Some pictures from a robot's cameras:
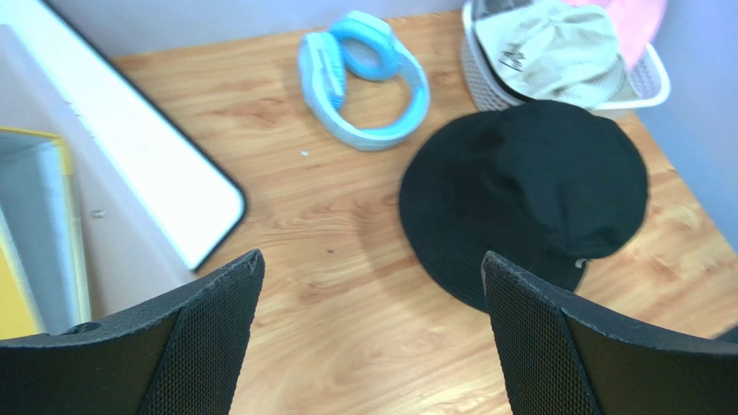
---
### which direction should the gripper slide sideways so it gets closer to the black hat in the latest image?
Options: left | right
right

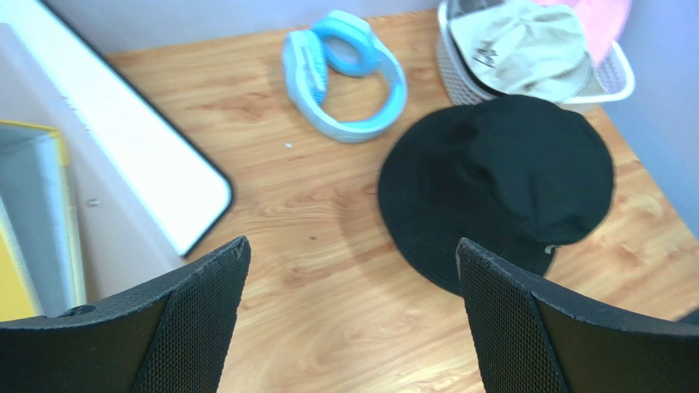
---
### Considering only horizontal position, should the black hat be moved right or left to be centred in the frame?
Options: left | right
left

